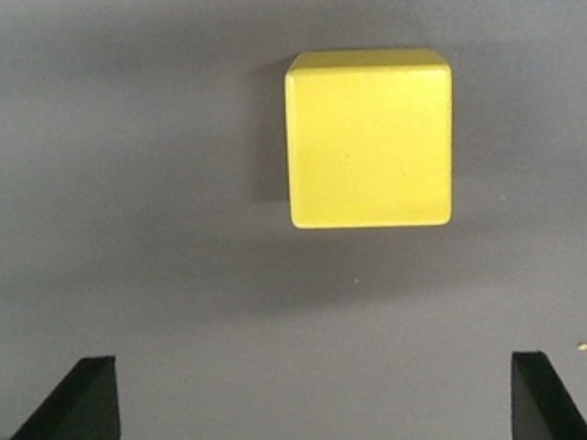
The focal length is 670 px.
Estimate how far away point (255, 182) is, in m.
0.25
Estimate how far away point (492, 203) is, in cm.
25.4
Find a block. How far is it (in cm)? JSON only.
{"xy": [369, 141], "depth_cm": 20.1}
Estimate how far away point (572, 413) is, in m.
0.12
